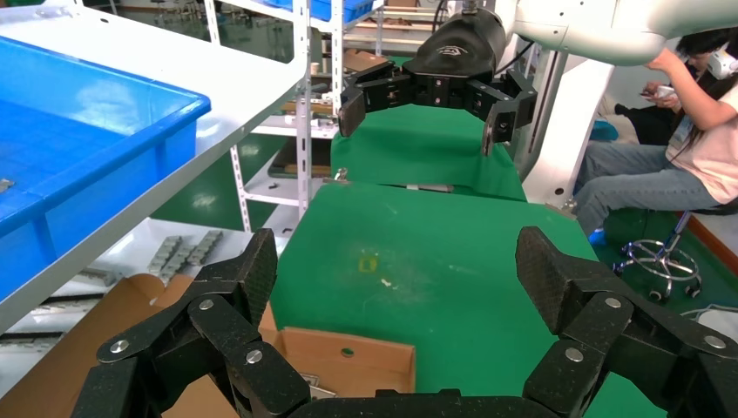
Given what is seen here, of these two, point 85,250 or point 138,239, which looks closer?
point 85,250

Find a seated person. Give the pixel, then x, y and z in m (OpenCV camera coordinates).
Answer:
(687, 148), at (1.353, -0.258, 1.599)

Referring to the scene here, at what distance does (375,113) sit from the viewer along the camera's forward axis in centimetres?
144.8

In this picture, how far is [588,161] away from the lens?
2.011 meters

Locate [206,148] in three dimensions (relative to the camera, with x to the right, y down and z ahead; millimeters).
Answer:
(-186, -69, 434)

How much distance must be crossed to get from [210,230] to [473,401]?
97.2cm

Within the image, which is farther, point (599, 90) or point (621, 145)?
point (621, 145)

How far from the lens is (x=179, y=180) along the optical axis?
0.389 meters

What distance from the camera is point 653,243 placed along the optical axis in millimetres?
2038

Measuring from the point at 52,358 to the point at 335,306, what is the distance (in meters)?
0.352

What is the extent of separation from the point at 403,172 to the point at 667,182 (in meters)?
1.124

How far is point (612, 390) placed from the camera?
508 millimetres

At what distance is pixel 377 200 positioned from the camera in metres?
0.881

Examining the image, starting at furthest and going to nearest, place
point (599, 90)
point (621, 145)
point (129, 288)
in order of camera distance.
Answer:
point (621, 145), point (599, 90), point (129, 288)

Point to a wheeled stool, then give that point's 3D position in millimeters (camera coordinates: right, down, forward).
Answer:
[661,262], at (1481, 272, 1895)

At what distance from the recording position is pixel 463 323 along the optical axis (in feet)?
1.945

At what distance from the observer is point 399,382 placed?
19.53 inches

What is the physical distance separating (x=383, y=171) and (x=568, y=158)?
0.988m

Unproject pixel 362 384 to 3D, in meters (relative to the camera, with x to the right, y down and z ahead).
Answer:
(-0.009, 0.230, 0.492)
